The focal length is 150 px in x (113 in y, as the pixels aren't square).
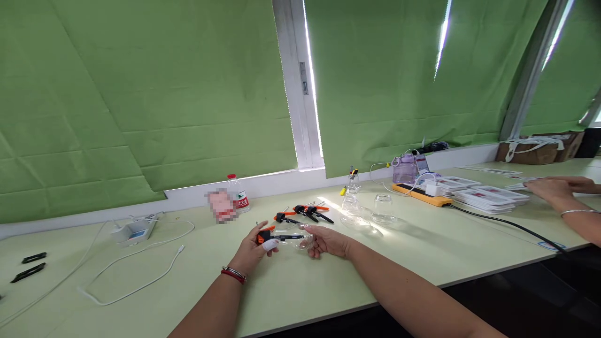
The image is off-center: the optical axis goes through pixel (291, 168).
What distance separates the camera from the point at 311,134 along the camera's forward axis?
32.28 inches

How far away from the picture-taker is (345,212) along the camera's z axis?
575 mm

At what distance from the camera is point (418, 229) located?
44.1 centimetres

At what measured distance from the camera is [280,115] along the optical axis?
2.261ft

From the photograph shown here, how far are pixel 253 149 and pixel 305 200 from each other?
410 millimetres

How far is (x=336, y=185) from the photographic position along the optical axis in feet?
2.877

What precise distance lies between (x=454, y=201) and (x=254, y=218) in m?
0.754

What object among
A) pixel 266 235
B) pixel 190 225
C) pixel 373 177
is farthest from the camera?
pixel 373 177

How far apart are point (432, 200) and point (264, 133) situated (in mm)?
763

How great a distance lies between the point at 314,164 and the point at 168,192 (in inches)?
30.44

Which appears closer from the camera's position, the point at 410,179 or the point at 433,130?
the point at 410,179

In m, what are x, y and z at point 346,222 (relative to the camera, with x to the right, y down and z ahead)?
(0.183, 0.239, 0.503)

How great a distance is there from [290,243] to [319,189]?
1.632 ft

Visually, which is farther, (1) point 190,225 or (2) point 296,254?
(1) point 190,225

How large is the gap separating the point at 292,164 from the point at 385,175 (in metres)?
0.568

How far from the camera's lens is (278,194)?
0.824 meters

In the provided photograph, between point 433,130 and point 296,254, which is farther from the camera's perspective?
point 433,130

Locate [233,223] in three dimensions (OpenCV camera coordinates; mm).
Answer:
(-231, 285, 591)

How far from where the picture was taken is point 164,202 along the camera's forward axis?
0.756 meters

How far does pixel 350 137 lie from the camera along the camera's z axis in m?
0.794

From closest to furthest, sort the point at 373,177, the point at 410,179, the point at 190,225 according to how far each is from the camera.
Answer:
the point at 190,225 → the point at 410,179 → the point at 373,177

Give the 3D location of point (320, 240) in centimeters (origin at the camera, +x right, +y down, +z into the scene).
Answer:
(7.4, 24.9, 39.2)

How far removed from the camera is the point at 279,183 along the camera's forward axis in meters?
0.811
